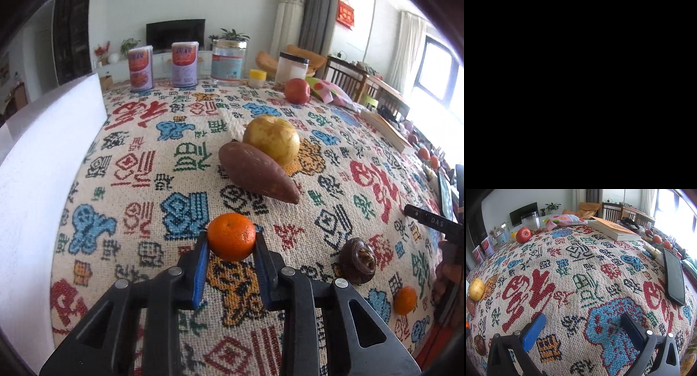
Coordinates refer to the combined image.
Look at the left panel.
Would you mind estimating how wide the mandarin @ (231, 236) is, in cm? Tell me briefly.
Side to side, the width of the mandarin @ (231, 236) is about 2.8 centimeters.

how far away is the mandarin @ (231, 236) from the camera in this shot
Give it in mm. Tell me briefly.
The range from the camera to the mandarin @ (231, 236) is 98 millimeters.

